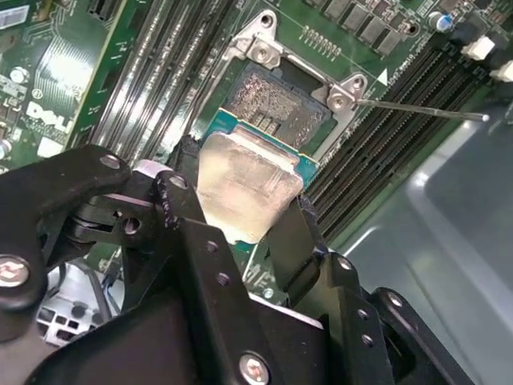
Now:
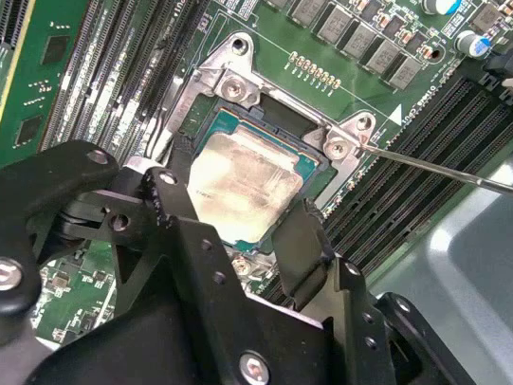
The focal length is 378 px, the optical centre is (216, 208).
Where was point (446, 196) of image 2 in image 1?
[422, 143]
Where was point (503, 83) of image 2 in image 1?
[461, 51]
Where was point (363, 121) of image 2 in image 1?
[358, 82]
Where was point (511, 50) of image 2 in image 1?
[464, 25]
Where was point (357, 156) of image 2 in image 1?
[353, 109]
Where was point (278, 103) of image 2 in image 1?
[293, 66]
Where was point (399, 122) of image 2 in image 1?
[385, 83]
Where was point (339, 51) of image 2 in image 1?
[340, 26]
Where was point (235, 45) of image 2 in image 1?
[263, 20]
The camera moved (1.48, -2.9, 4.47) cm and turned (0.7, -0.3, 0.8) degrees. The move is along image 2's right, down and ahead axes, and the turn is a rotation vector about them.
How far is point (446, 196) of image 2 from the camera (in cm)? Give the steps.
In image 1: (422, 143)
Lens distortion: small
With the camera's turn undone = (422, 143) rotated by (-0.7, 0.3, -0.8) degrees = (423, 145)
Parallax in y = 145 - 196 = -51 px
Pixels from centre = 145 - 208 = -63 px
Depth = (focal length * move down - pixels from centre * move ahead) / parallax = (378 * (-2.9) - (-63) * 4.47) / (-51) = (-1096.2 - (-281.61)) / (-51) = -814.59 / (-51) = 16.0 cm
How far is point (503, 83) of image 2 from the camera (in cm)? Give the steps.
In image 1: (461, 51)
Lens distortion: too large to triangulate
Depth by eye ~ 12.6 cm
